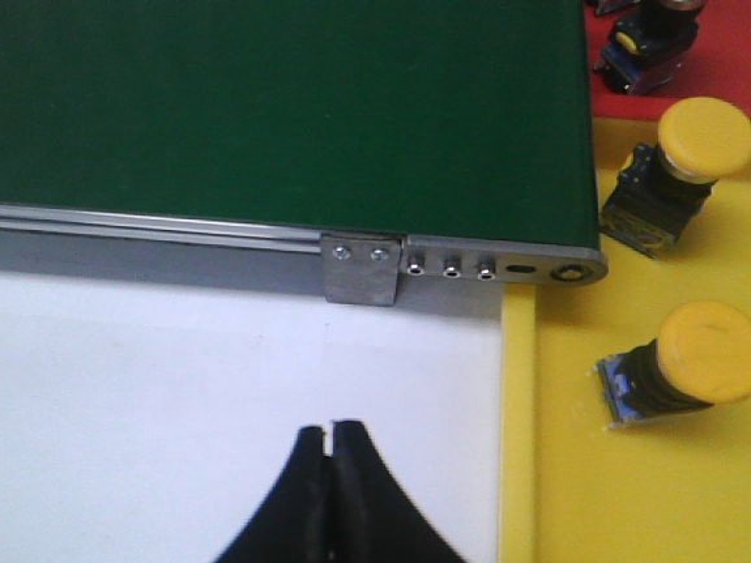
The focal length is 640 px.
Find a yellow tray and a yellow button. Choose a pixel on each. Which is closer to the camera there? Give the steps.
Yellow tray: pixel (627, 521), depth ≈ 27.7 cm
Yellow button: pixel (705, 333), depth ≈ 23.0 cm
Depths: 23.0 < 27.7
Closer: yellow button
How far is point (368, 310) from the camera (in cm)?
31.9
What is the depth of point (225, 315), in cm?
32.0
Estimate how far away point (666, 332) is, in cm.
23.4
